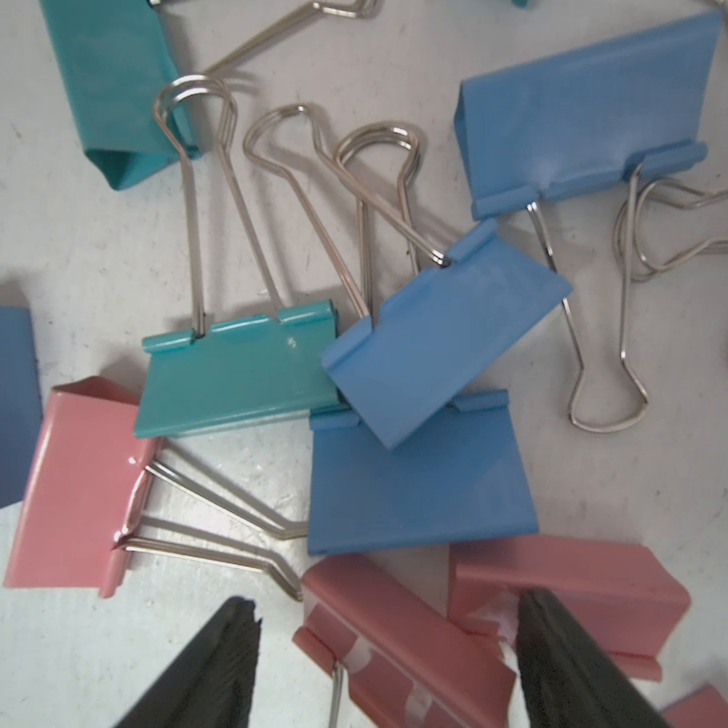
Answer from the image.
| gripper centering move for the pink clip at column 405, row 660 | right 0.6 centimetres, down 0.4 centimetres |
